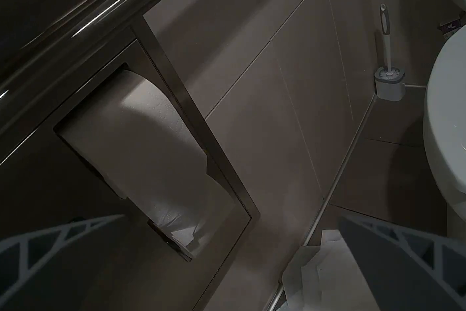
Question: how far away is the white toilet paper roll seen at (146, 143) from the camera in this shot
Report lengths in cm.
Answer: 39.7 centimeters

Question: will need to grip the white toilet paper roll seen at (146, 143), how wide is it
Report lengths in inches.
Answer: 5.0 inches

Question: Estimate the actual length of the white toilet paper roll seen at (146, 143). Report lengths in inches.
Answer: 9.1 inches

